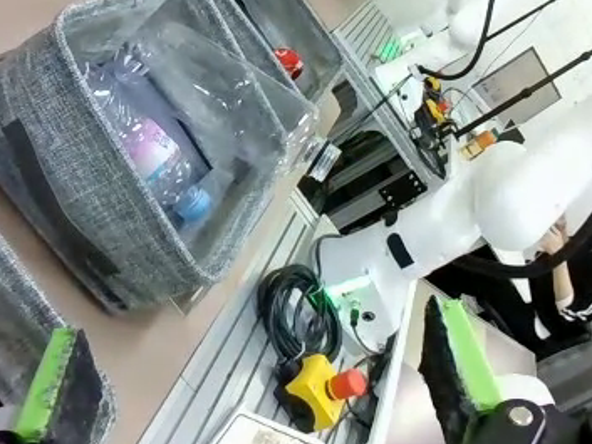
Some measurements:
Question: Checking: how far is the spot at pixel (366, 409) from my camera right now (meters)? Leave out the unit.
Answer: 0.957

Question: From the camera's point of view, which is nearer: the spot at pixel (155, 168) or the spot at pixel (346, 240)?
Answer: spot at pixel (155, 168)

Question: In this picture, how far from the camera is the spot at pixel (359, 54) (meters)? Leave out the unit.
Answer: 2.165

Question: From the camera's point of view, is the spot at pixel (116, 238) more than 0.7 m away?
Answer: no

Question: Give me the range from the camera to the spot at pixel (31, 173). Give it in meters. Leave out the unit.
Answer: 0.385

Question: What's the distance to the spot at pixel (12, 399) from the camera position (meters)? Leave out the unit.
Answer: 0.331

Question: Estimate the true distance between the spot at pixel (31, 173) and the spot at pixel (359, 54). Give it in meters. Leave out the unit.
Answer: 1.918

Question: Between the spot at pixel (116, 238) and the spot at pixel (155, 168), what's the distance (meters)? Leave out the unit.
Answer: 0.105

